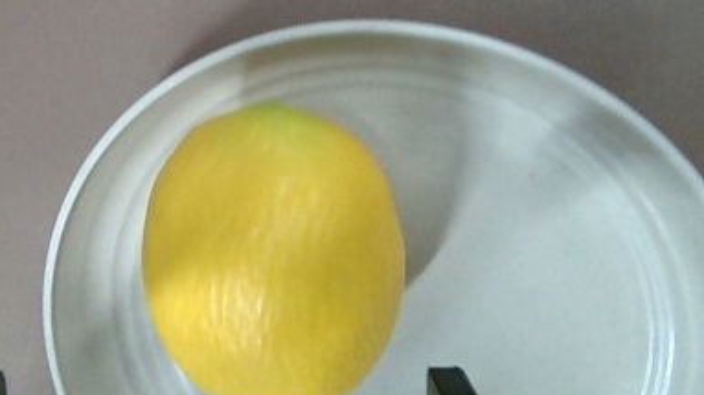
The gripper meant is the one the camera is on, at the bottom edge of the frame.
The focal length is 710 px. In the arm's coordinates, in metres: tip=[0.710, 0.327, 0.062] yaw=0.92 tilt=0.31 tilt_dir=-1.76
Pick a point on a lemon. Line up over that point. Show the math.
Lemon: at (272, 256)
Spot straight below the gripper: (231, 358)
Offset right in the picture ≈ 0.009 m
Offset up in the picture ≈ 0.026 m
Picture right, in the arm's axes = (cos(yaw), sin(yaw)) = (cos(0.92), sin(0.92)) = (0.606, 0.796)
Picture up, in the arm's axes = (-sin(yaw), cos(yaw)) = (-0.796, 0.606)
Move = offset right * picture right + offset up * picture up = 0.009 * (0.606, 0.796) + 0.026 * (-0.796, 0.606) = (-0.015, 0.023) m
New position = tip + move = (0.710, 0.327) + (-0.015, 0.023) = (0.695, 0.350) m
Distance to move = sqrt((-0.015)^2 + 0.023^2) = 0.027 m
Lined up to begin with (within 0.02 m)? 0.027 >= 0.02, so no
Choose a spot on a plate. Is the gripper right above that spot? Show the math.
Plate: at (576, 285)
Spot straight below the gripper: (231, 358)
Offset right in the picture ≈ 0.083 m
Offset up in the picture ≈ 0.007 m
Picture right, in the arm's axes = (cos(yaw), sin(yaw)) = (cos(0.92), sin(0.92)) = (0.606, 0.796)
Picture up, in the arm's axes = (-sin(yaw), cos(yaw)) = (-0.796, 0.606)
Move = offset right * picture right + offset up * picture up = 0.083 * (0.606, 0.796) + 0.007 * (-0.796, 0.606) = (0.045, 0.070) m
New position = tip + move = (0.710, 0.327) + (0.045, 0.070) = (0.755, 0.397) m
Distance to move = sqrt(0.045^2 + 0.070^2) = 0.083 m
Lined up (within 0.02 m)? 0.083 >= 0.02, so no
